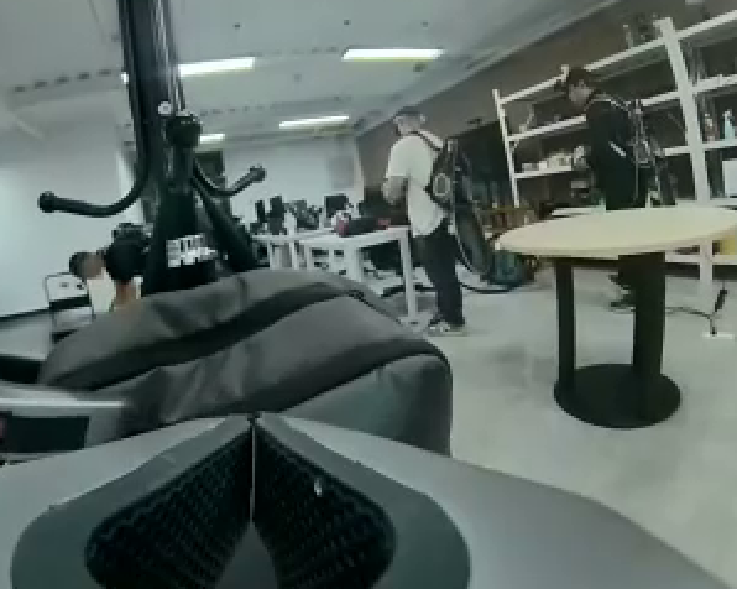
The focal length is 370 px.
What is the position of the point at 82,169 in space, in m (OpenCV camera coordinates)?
(-3.263, -1.420, 3.313)

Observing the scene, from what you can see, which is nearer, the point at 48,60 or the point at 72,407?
the point at 72,407

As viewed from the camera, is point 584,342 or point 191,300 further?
point 584,342

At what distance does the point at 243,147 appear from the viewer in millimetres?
4270

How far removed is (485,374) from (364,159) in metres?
3.583

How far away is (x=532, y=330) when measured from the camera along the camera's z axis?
2.515 meters

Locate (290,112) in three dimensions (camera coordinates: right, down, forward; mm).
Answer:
(-892, -2285, 4283)

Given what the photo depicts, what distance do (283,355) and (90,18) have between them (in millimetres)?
3283

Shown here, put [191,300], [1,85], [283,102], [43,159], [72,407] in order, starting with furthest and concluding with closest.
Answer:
[283,102] → [43,159] → [1,85] → [191,300] → [72,407]

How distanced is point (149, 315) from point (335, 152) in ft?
16.451

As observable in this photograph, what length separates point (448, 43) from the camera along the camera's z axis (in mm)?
4104

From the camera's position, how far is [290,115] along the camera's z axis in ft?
13.979

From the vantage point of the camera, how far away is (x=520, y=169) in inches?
162.12

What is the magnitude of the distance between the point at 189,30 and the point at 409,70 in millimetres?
2818

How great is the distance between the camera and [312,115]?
14.249ft

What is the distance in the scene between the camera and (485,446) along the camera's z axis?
1518 millimetres

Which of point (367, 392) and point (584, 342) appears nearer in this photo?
point (367, 392)

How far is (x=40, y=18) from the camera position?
1.530m

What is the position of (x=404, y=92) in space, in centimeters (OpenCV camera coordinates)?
(57.9, -259.0, 457.8)

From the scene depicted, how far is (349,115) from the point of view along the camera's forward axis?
4.472 metres

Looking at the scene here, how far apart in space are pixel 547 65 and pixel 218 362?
4625mm

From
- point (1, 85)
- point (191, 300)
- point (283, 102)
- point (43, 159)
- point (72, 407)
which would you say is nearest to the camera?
point (72, 407)

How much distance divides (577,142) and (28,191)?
6.068 metres
